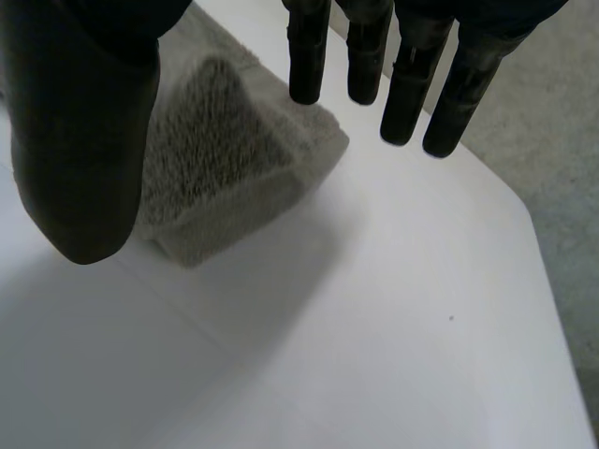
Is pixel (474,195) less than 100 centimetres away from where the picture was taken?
yes

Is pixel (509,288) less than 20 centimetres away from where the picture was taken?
no

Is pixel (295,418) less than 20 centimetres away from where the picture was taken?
yes

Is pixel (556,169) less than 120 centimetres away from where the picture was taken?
yes

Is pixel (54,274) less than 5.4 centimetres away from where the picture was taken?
no

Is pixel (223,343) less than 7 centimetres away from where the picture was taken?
no

